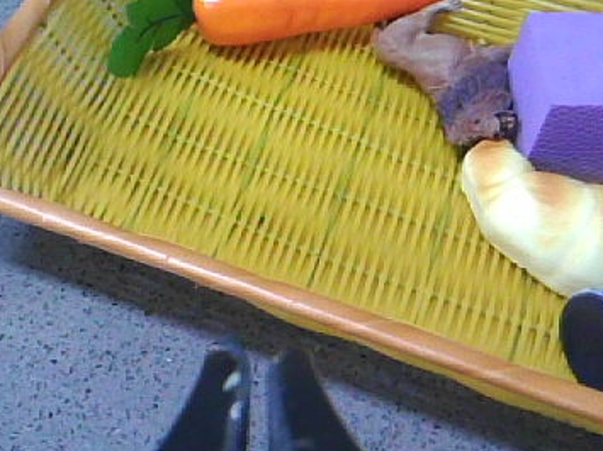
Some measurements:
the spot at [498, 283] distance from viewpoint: 37.6 cm
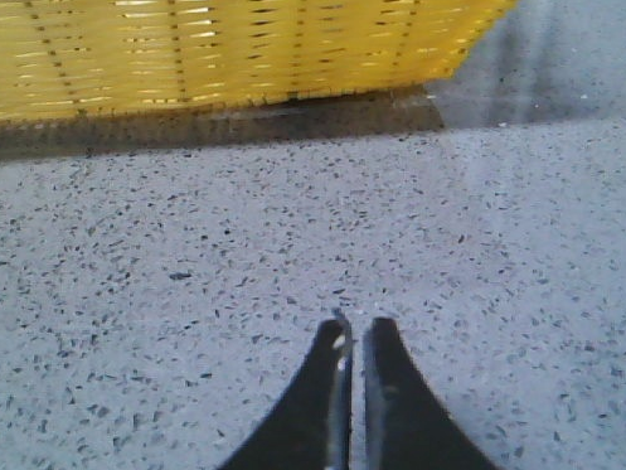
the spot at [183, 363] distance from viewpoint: 17.0 cm
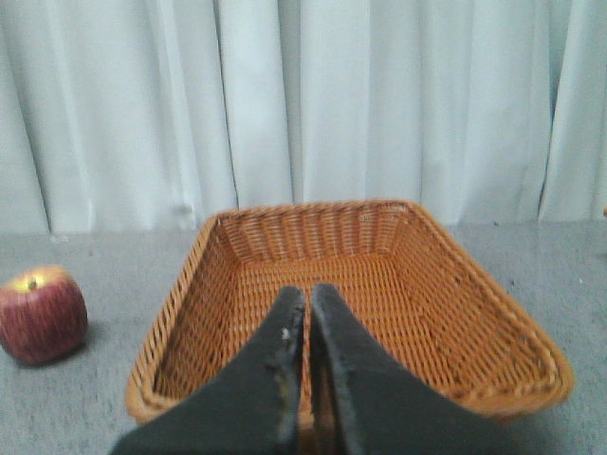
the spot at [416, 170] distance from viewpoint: 65.4 cm
